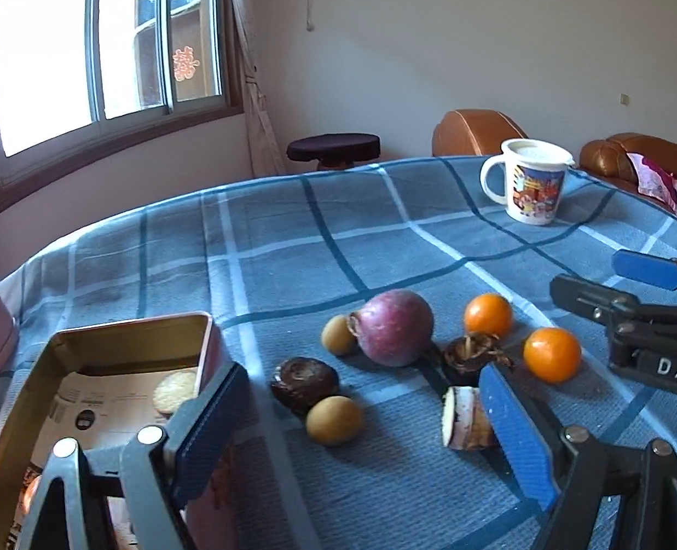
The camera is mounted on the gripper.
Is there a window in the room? Yes, on the left.
distance camera the metal tin at (98, 339) about 196 mm
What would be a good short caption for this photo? Produce on a blue plaid tablecloth
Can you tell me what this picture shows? Gripper jaws reach over a table with a blue plaid cloth, where an onion, small orange fruits, mushrooms and other produce lie near an open tin and a printed mug.
I'm checking: the round slice at (175, 388) further than 300 mm from the camera? (Y/N) N
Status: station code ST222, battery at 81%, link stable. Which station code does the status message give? The station code is ST222.
